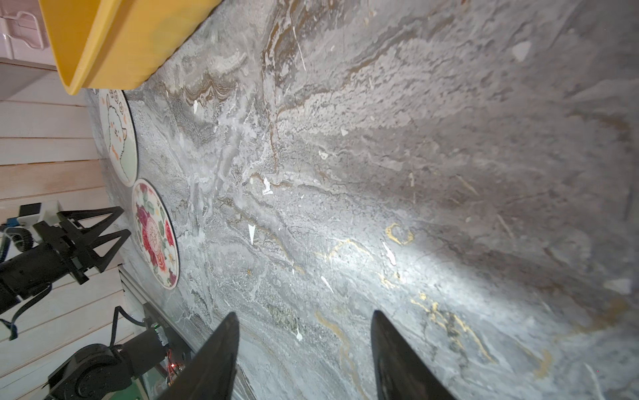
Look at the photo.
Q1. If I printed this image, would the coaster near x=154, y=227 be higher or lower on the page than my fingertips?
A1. Higher.

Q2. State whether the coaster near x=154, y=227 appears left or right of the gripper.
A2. Left.

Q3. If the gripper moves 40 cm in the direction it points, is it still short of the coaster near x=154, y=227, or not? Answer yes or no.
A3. No.

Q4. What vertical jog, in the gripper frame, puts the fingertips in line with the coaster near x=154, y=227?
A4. Down by 11.9 cm.

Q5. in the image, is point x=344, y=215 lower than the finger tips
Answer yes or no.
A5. No.

